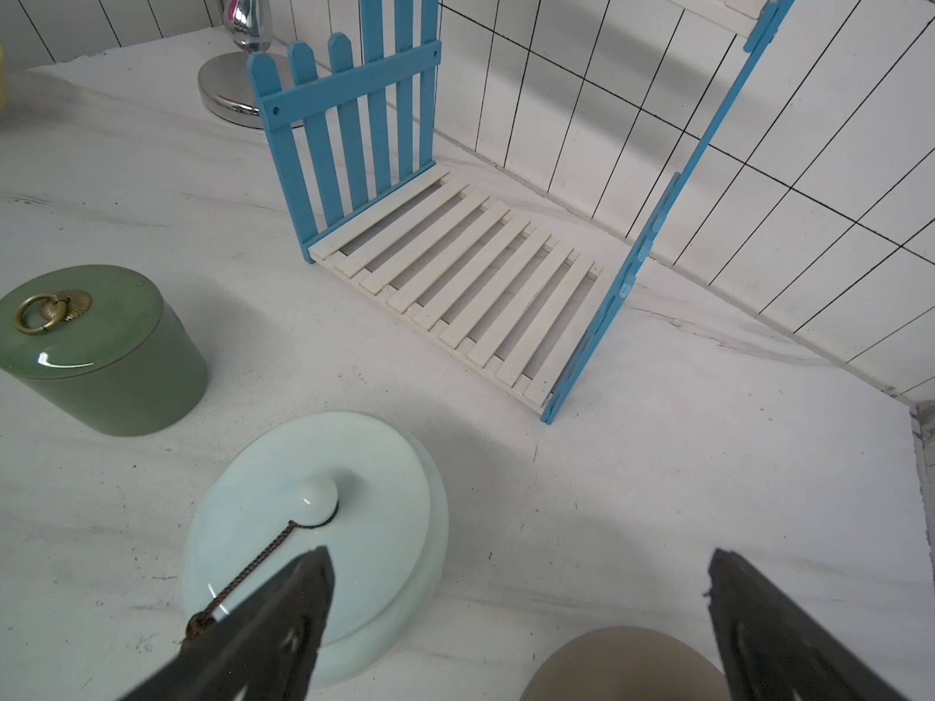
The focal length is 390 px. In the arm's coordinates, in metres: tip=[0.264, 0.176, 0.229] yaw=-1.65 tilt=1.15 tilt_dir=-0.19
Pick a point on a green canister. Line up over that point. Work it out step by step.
Green canister: at (85, 332)
Where the gripper would land: (446, 643)
Gap right in the picture: about -0.233 m
Gap up in the picture: about 0.129 m
Picture right, in the arm's axes = (cos(yaw), sin(yaw)) = (cos(-1.65), sin(-1.65)) = (-0.079, -0.997)
Picture up, in the arm's axes = (-sin(yaw), cos(yaw)) = (0.997, -0.079)
Move = gap right * picture right + gap up * picture up = -0.233 * (-0.079, -0.997) + 0.129 * (0.997, -0.079) = (0.147, 0.222) m
Goal = tip + move = (0.264, 0.176) + (0.147, 0.222) = (0.411, 0.398) m
Length of the move = sqrt(0.147^2 + 0.222^2) = 0.266 m
Lined up before the move (within 0.02 m)? 0.266 >= 0.02, so no
